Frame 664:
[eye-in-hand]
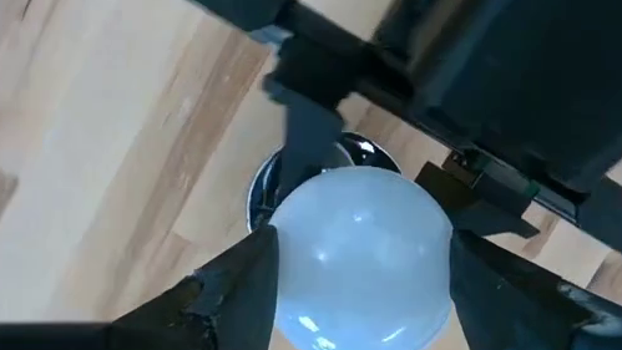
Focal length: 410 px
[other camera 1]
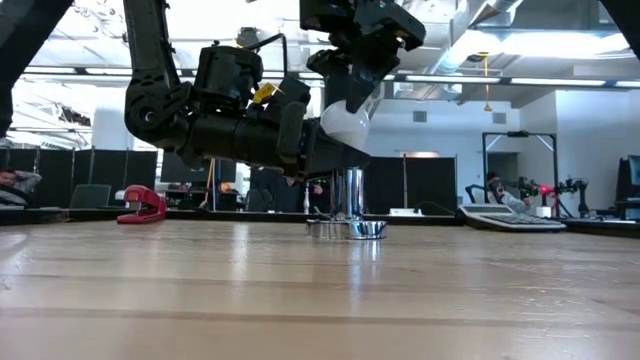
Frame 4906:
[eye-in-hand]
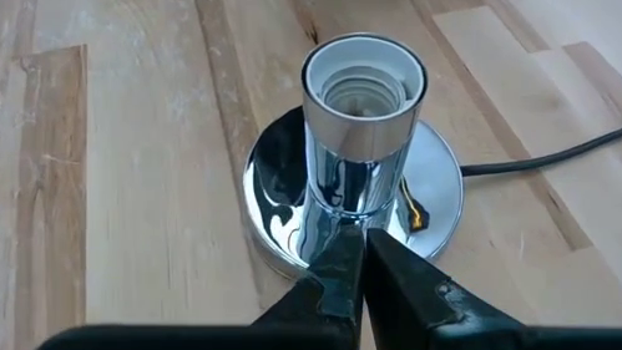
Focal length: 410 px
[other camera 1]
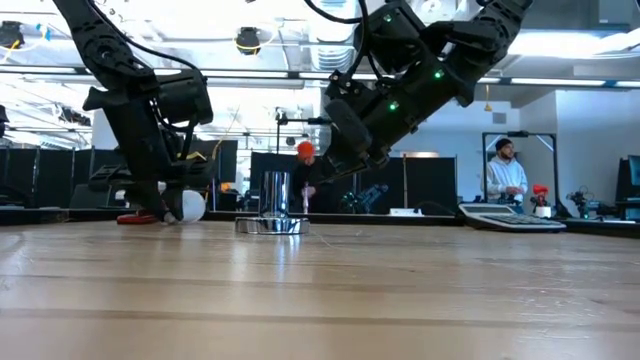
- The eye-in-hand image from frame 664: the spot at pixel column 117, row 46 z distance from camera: 9in
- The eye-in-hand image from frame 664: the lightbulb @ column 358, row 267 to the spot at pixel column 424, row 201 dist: 1in
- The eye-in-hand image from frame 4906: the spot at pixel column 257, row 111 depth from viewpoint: 9in
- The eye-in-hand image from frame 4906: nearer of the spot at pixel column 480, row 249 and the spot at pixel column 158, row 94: the spot at pixel column 480, row 249
